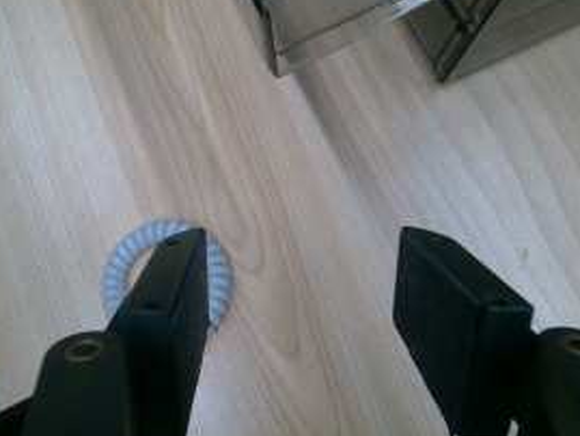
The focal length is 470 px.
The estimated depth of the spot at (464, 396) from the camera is 76 mm.
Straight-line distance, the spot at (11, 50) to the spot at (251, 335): 171 mm.
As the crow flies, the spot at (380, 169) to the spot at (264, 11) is 106 mm.
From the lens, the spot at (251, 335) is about 188 mm away.
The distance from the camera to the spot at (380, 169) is 203 mm.
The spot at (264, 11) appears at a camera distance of 112 mm.
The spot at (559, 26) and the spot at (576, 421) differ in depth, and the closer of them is the spot at (576, 421).
